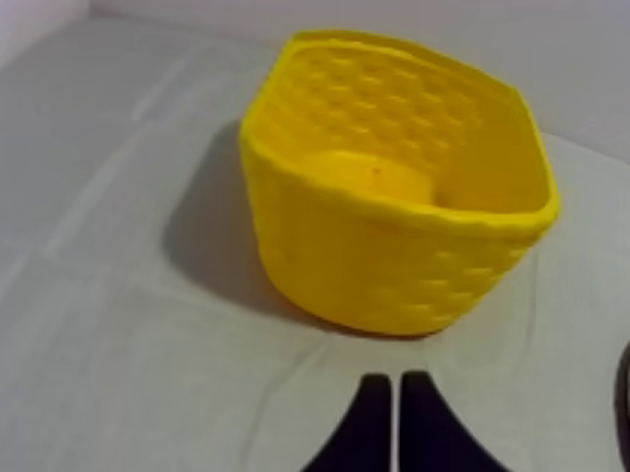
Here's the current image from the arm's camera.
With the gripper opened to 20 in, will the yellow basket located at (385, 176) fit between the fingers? Yes.
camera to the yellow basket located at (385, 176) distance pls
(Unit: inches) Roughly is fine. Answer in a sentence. The camera is 20 in from the yellow basket located at (385, 176).
